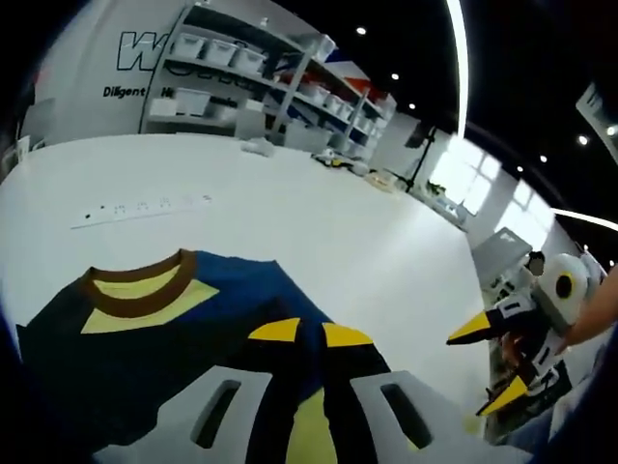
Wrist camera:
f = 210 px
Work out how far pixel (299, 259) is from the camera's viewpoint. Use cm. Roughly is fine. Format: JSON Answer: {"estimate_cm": 30}
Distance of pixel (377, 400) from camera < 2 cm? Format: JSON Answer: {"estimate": false}
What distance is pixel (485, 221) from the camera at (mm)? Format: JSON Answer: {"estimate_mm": 3870}
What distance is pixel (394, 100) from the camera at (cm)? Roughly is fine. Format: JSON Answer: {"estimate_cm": 423}
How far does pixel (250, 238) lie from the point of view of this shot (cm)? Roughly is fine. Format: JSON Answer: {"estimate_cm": 30}
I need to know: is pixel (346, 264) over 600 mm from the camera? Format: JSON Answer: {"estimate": false}
